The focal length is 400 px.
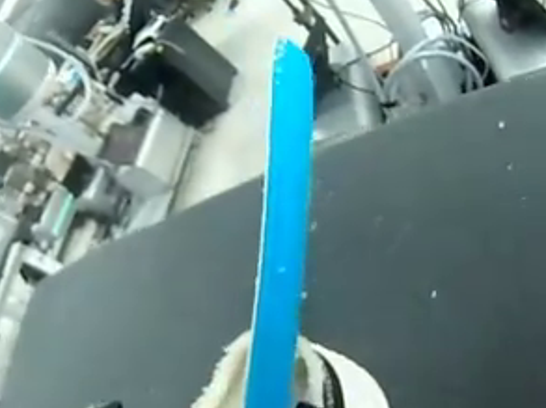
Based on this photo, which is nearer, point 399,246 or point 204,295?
point 399,246

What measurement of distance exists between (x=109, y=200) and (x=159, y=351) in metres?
2.127

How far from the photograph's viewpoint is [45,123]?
1.880 m

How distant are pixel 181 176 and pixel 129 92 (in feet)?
2.218

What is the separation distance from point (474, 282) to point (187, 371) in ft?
0.603

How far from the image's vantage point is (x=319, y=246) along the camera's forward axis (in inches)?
8.92

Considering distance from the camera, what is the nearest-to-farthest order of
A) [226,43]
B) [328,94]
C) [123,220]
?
[328,94], [123,220], [226,43]

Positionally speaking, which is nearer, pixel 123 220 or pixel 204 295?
pixel 204 295

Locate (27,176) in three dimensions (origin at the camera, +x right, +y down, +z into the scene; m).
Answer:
(-2.210, -0.335, 3.100)

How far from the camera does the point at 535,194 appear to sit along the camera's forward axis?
156mm

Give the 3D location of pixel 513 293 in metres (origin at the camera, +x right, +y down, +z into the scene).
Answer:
(0.103, 0.032, 0.142)

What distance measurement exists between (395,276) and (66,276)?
463mm

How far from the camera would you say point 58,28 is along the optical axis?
1810 millimetres

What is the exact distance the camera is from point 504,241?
0.156m

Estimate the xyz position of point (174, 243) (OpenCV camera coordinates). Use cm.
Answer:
(-8.6, 3.4, 33.5)

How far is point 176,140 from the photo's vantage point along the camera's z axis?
207.5cm

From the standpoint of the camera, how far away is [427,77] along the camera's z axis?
92.7cm

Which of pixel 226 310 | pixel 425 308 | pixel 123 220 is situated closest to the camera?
pixel 425 308

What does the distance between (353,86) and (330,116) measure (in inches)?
4.24

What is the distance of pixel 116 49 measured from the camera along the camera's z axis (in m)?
2.081

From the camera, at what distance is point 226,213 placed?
307 millimetres
